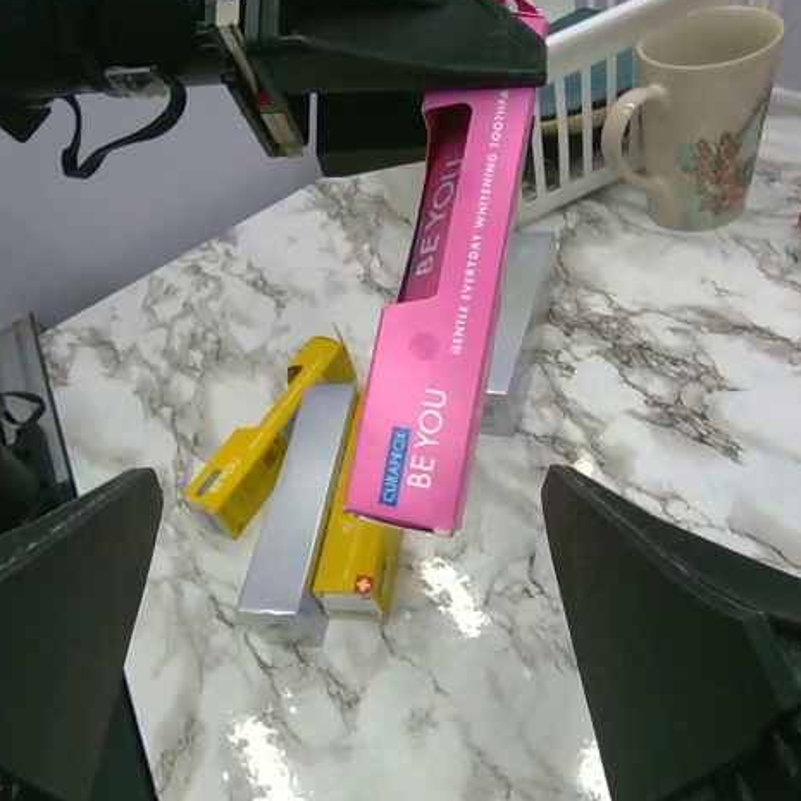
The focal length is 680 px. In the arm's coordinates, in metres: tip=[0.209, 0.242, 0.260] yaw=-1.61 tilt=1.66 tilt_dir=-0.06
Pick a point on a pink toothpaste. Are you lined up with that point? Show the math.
Pink toothpaste: pixel (433, 347)
Where the gripper would land if lowered straight down: (495, 796)
Error right in the image ~ 0.020 m (measured in the arm's xy plane; from this camera angle, the point appears left of the landing spot)
Error up in the image ~ 0.056 m
Image right, in the arm's axes = (cos(yaw), sin(yaw)) = (cos(-1.61), sin(-1.61)) = (-0.039, -0.999)
Image up, in the arm's axes = (-sin(yaw), cos(yaw)) = (0.999, -0.039)
Move = error right * image right + error up * image up = 0.020 * (-0.039, -0.999) + 0.056 * (0.999, -0.039) = (0.055, -0.022) m
Goal = tip + move = (0.209, 0.242) + (0.055, -0.022) = (0.264, 0.220) m
Distance to move = sqrt(0.055**2 + (-0.022)**2) = 0.059 m
Lined up (within 0.02 m)? 0.059 >= 0.02, so no
